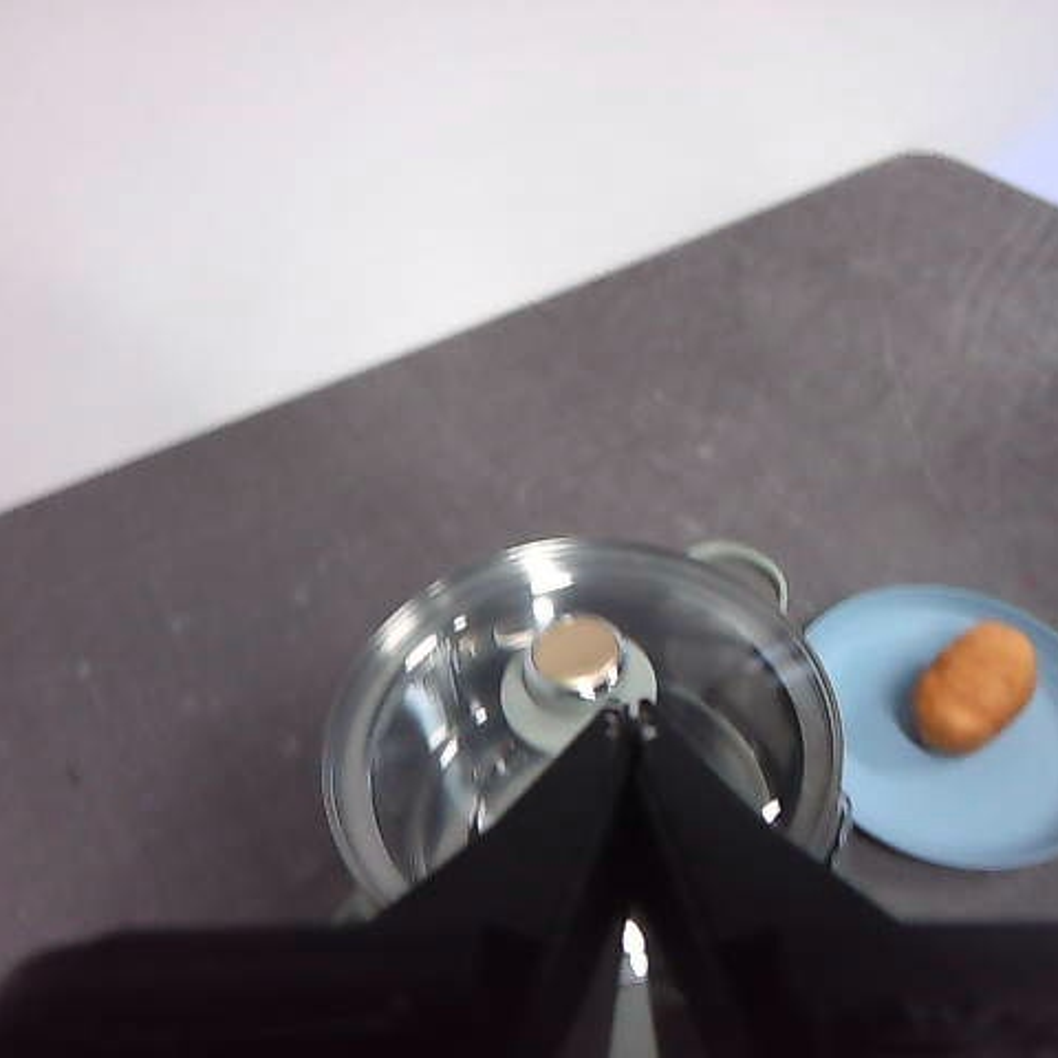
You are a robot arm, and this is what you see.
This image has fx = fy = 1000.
From the viewpoint of someone looking back toward the camera, is the lid left of the potato?
No.
Horizontally in the camera view, the space between the lid and the potato lies on which side of the lid, right or left?
Right.
